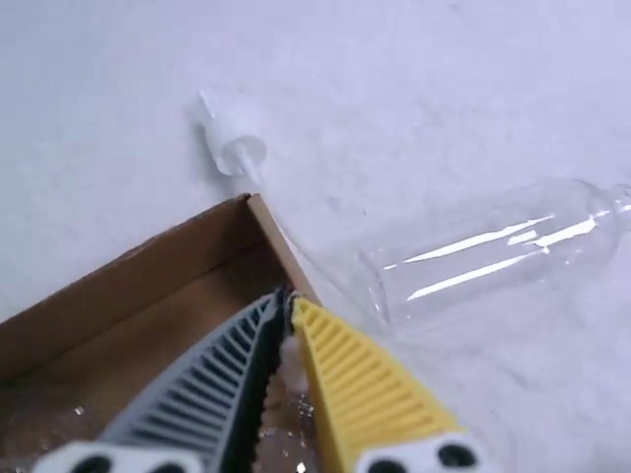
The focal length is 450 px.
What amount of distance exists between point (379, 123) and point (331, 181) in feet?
0.127

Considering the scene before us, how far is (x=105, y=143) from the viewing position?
9.48 inches

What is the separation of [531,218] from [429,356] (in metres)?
0.078

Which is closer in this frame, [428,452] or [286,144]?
[428,452]

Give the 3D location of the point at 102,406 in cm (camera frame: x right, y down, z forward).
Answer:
(-8.8, 7.6, 19.5)

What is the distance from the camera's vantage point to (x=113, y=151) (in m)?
0.239

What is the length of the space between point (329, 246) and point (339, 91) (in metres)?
0.082

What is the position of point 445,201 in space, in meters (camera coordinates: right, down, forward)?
(0.066, -0.014, 0.211)

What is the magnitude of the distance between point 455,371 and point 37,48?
279mm

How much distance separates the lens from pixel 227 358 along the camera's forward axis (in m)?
0.104

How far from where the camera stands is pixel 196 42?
248 millimetres

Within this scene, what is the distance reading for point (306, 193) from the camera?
0.220m

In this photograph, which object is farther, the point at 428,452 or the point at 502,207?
the point at 502,207

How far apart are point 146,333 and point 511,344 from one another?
15.9 cm

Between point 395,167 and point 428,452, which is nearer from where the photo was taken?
point 428,452

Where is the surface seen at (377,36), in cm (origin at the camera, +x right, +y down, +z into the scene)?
(3.7, -10.2, 23.6)

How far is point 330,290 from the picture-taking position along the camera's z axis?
0.676 ft

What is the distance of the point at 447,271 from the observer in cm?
20.0

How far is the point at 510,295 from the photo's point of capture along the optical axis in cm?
19.5

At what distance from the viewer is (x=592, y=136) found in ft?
0.701

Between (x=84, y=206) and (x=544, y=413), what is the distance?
236mm
